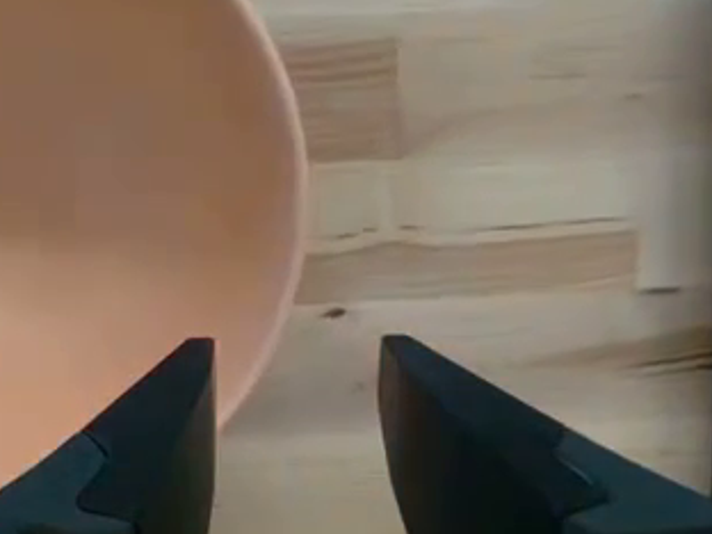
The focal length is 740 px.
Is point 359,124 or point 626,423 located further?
point 626,423

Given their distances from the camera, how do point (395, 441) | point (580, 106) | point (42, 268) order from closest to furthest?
point (395, 441) < point (42, 268) < point (580, 106)

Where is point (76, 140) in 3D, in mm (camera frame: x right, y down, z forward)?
(-85, -39, 214)

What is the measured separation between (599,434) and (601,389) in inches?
0.62

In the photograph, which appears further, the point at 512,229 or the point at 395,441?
the point at 512,229

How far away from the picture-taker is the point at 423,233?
0.245m

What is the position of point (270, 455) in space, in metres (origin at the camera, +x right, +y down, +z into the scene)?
(-0.029, 0.063, 0.248)

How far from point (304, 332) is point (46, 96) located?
0.358ft

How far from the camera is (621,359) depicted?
26.1cm

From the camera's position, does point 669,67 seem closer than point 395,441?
No

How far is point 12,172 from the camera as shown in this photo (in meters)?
0.215

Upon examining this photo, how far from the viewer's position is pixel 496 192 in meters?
0.246

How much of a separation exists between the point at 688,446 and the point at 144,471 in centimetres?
24.6

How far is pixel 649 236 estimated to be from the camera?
25.6 centimetres

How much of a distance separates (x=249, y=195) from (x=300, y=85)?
0.066 meters

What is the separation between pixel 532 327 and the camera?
0.255 m

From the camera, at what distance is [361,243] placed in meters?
0.242

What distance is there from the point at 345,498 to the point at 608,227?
0.124 meters

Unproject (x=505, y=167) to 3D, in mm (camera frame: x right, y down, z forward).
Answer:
(46, -32, 245)

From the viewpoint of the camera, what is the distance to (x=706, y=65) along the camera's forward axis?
0.250 meters

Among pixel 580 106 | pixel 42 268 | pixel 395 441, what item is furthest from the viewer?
pixel 580 106

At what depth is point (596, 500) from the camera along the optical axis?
0.066 m

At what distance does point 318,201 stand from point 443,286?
0.049m
